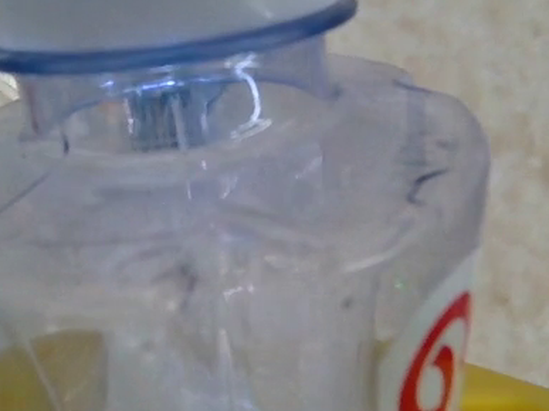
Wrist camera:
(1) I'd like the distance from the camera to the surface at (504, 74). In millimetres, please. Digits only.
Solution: 503
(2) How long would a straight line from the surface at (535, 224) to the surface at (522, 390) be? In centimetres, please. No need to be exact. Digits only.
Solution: 46
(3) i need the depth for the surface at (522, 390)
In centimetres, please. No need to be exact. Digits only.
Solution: 8
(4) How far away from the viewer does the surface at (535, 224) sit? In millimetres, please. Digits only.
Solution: 498
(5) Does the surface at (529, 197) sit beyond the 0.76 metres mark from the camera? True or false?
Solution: false
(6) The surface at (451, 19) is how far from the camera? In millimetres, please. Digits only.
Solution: 478
